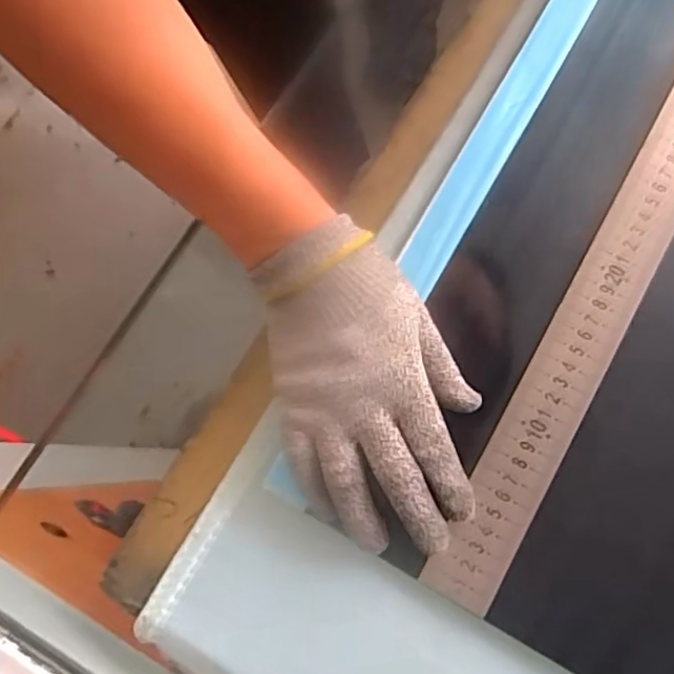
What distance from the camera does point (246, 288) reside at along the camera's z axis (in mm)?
1234

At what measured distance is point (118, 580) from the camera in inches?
14.84

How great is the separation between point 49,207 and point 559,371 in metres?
1.157

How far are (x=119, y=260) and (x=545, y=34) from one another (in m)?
0.994

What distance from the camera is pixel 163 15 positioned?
33.4 cm

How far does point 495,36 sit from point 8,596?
1.409 feet

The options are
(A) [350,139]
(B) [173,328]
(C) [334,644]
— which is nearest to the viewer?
(C) [334,644]

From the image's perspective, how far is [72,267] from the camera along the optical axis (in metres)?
1.242

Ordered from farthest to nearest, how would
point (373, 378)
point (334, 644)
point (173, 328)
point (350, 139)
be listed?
point (173, 328)
point (350, 139)
point (334, 644)
point (373, 378)

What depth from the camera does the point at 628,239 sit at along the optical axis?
34.9 centimetres

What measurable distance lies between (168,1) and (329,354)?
19.7 cm

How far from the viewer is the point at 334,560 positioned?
368mm

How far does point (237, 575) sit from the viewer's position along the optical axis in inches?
14.69

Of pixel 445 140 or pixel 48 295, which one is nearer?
pixel 445 140

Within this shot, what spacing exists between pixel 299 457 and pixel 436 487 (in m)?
0.072

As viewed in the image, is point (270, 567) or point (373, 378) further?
point (270, 567)

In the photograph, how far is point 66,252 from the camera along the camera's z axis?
49.22 inches

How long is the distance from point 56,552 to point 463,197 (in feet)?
1.334

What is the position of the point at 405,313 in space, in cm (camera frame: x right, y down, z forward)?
(3.7, -1.3, 32.7)

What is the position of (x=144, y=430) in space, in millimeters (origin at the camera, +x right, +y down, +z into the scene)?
(-313, 155, 1158)

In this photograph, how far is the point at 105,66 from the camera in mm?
326

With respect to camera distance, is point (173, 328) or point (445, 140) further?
point (173, 328)

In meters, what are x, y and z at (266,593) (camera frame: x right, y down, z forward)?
(-0.036, 0.140, 0.371)
